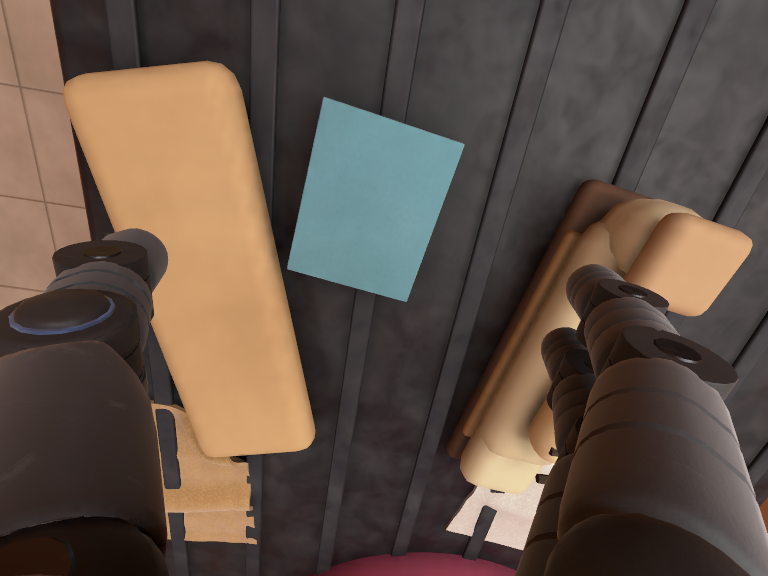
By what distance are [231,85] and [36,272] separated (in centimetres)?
133.8

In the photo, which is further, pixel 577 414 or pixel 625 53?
pixel 625 53

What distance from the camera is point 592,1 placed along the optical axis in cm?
27.3

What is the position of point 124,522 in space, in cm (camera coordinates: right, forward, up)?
(-3.7, 5.3, -3.3)

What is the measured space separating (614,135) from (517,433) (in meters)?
0.28

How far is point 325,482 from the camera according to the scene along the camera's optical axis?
483 mm

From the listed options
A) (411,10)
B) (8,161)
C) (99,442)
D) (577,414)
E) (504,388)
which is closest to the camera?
(99,442)

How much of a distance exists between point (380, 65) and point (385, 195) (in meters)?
0.10

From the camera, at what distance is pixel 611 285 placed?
126 millimetres

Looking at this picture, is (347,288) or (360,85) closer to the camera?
(360,85)

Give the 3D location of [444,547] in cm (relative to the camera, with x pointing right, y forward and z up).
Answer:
(8.8, 53.9, -37.7)

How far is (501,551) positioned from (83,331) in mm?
643

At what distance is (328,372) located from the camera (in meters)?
0.41

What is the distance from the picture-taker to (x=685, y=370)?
0.252 ft

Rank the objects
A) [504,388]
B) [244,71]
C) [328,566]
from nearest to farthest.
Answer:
[244,71], [504,388], [328,566]

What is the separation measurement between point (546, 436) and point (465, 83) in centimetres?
30.0

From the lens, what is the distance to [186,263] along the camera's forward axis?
0.31 m

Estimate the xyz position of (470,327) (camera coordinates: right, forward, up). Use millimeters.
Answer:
(89, 380, -40)

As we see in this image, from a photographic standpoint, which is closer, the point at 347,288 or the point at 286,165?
the point at 286,165

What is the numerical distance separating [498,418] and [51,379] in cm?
36.3

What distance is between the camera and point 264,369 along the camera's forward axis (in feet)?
1.17

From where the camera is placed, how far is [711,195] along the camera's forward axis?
33.1 cm

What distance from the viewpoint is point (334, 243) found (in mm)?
313
